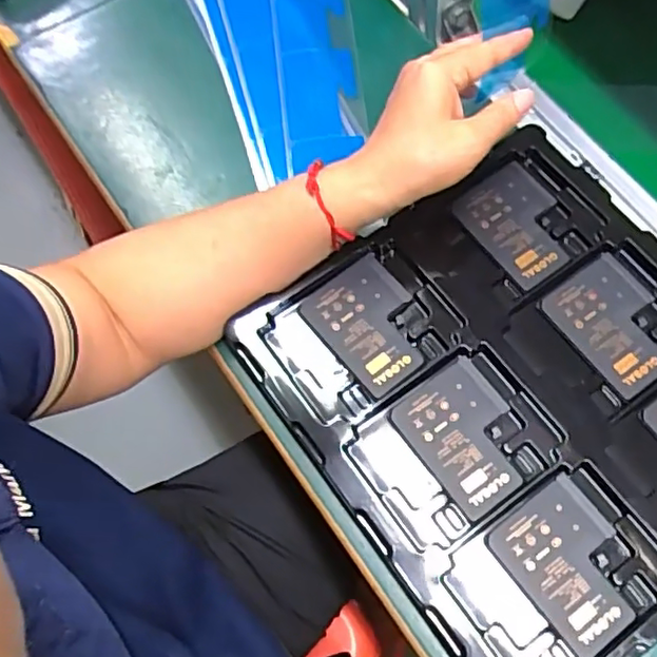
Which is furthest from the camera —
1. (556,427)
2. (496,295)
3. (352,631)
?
(352,631)

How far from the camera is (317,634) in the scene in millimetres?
583

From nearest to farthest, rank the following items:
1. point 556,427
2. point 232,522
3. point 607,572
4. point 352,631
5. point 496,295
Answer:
point 607,572 → point 556,427 → point 496,295 → point 232,522 → point 352,631

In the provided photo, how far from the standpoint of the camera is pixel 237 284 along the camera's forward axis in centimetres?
42.7

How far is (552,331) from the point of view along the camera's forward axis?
42.5cm

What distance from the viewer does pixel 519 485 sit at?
38.5 centimetres

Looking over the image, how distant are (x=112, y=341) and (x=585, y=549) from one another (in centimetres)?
33.1

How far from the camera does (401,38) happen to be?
58.2cm

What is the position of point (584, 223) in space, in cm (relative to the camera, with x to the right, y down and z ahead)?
(18.5, -7.5, 45.0)

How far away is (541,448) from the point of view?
390 millimetres

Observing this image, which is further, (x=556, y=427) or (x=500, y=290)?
(x=500, y=290)

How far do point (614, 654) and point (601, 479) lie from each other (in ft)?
0.329

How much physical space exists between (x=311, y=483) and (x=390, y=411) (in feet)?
0.236

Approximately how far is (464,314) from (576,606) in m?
0.197

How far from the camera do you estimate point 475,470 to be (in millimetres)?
390

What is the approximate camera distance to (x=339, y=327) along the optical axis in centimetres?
44.3

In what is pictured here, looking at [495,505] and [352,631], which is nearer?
[495,505]

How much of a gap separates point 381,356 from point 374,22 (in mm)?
335

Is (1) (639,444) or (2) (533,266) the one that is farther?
(2) (533,266)

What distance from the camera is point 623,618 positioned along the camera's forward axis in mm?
343

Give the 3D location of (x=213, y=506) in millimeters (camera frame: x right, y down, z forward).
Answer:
(-98, 156, 557)

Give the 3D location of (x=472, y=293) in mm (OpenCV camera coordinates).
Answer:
(104, -24, 450)

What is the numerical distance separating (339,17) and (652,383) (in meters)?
0.411
